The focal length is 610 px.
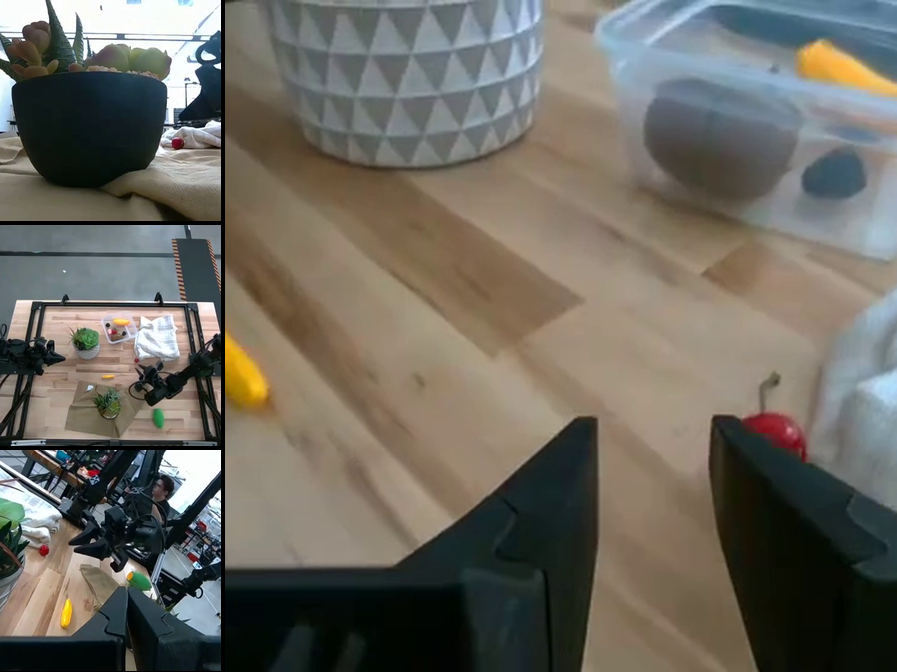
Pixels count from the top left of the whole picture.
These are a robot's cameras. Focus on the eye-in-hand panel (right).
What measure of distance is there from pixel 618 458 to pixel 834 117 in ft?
0.45

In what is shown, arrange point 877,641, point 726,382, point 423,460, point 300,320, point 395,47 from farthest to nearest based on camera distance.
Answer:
point 395,47 > point 300,320 > point 726,382 > point 423,460 > point 877,641

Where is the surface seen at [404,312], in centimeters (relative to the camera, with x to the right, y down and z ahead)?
(-5.5, -0.8, 21.8)

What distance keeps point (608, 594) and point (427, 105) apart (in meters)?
0.22

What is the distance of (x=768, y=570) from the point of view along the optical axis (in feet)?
0.25

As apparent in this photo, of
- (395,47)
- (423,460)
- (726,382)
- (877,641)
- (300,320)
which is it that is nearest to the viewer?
(877,641)

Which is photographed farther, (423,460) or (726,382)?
(726,382)

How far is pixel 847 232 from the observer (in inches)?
9.48

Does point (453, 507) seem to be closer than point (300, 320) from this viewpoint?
Yes

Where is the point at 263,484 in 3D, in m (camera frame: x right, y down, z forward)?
(-0.079, 0.040, 0.167)

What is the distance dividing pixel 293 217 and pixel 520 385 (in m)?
0.14

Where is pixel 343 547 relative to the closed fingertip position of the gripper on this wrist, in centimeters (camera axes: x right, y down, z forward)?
(-7.2, 3.4, 4.5)

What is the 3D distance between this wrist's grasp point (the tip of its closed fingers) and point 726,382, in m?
0.09

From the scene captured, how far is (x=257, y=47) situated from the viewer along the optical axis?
16.27 inches

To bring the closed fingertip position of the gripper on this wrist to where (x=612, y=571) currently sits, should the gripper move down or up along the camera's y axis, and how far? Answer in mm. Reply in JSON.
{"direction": "down", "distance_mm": 39}

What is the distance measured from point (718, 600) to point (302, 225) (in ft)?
0.71

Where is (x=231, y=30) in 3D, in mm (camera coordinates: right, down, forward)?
(-230, -214, 438)

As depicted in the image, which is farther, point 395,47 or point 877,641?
point 395,47

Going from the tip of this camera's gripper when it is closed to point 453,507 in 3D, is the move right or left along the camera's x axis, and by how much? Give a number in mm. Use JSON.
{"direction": "left", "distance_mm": 46}

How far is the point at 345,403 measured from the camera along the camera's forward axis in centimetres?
18.8

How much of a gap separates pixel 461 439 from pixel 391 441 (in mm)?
20

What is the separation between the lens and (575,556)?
0.07m

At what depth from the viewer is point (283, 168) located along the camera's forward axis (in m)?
0.29

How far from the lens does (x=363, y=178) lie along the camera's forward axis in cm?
28.9

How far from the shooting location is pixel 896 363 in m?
0.15

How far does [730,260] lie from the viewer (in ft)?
0.79

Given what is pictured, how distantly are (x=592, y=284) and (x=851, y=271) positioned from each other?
10.6 centimetres
